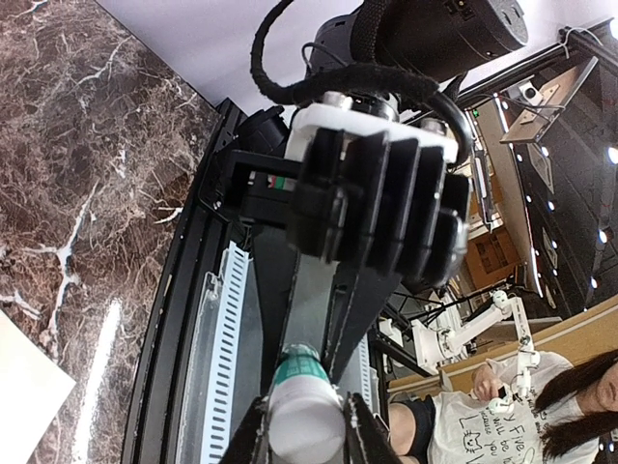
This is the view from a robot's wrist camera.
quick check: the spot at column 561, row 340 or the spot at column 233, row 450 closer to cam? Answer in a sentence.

The closer one is the spot at column 233, row 450.

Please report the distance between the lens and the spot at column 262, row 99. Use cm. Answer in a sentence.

Its depth is about 64.8 cm.

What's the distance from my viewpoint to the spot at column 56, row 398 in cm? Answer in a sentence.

It's roughly 19.9 cm from the lens.

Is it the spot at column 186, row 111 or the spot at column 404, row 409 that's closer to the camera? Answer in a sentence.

Pretty sure it's the spot at column 186, row 111.

